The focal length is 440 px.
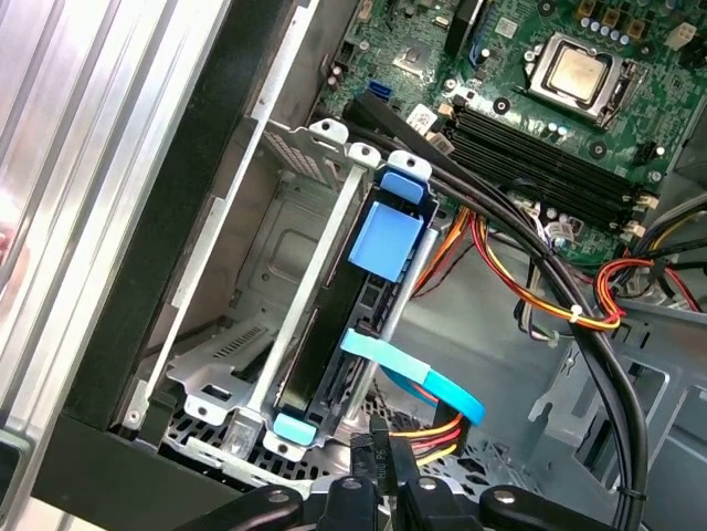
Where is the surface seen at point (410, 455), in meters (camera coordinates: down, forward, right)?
(0.057, 0.134, 0.017)

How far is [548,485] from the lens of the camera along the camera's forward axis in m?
0.287

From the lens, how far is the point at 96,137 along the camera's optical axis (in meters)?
0.329

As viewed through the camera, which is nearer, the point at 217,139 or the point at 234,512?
the point at 234,512

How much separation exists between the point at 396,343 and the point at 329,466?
154 mm

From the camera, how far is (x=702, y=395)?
256 mm

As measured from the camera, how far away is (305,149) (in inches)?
8.03

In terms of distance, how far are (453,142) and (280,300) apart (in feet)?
0.554

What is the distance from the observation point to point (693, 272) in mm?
317

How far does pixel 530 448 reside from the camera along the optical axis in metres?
0.325

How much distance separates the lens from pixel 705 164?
0.289m

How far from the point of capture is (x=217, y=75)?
0.153 m

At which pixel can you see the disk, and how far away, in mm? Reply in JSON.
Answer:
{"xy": [333, 366], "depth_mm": 179}

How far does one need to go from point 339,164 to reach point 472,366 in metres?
0.199

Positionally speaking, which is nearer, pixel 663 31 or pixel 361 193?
pixel 361 193

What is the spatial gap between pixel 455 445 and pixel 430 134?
0.622ft

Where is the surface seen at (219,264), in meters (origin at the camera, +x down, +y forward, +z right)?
(-0.003, 0.255, -0.079)

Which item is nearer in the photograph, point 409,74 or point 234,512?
point 234,512
